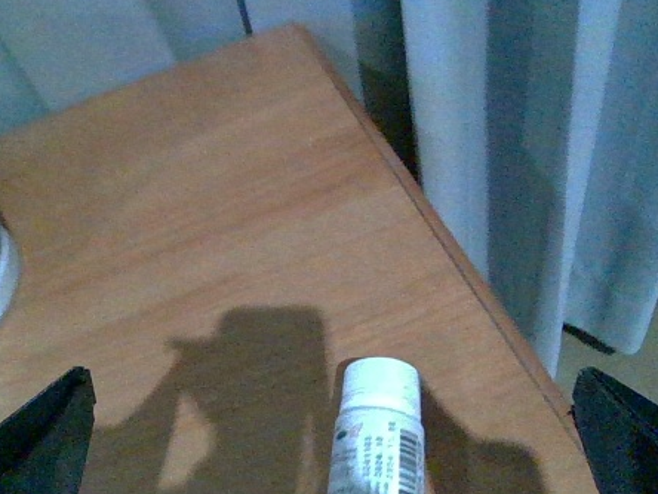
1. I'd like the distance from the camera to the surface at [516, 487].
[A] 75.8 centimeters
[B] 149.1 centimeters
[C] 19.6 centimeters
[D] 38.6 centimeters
[C]
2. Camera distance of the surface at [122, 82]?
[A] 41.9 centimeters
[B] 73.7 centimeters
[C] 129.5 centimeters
[A]
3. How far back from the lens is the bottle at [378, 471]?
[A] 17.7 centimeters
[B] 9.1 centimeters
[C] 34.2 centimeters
[A]
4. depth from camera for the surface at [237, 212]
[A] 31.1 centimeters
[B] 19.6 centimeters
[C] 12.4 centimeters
[A]
